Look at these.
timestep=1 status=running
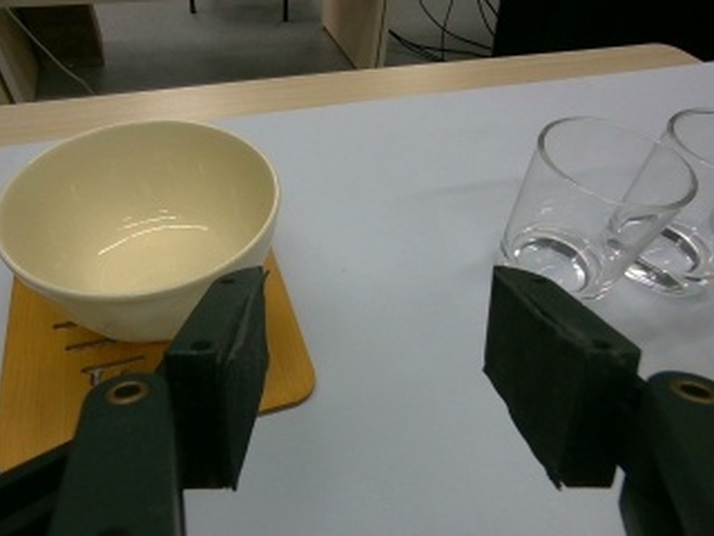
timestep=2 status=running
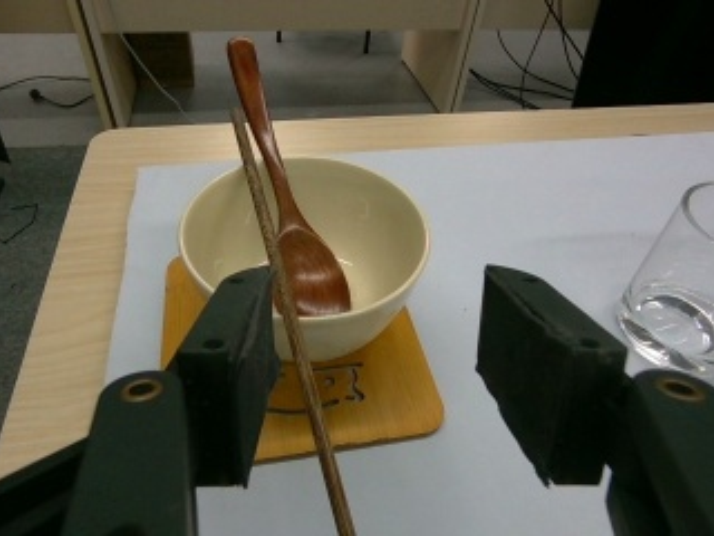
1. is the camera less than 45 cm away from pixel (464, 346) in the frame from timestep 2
yep
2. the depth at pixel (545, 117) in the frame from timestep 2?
approx. 53.1 cm
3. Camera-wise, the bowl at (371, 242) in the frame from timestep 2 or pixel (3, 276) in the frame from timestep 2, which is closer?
the bowl at (371, 242) in the frame from timestep 2
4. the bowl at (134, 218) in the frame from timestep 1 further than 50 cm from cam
nope
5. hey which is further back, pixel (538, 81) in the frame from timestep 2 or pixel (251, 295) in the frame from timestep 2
pixel (538, 81) in the frame from timestep 2
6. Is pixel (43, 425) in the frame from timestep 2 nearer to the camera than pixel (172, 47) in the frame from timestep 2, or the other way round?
pixel (43, 425) in the frame from timestep 2
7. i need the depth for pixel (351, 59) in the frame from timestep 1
approx. 192.5 cm
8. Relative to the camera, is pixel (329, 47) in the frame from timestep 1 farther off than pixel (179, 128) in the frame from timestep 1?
yep
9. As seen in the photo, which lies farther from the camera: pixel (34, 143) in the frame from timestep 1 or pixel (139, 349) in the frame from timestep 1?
pixel (34, 143) in the frame from timestep 1
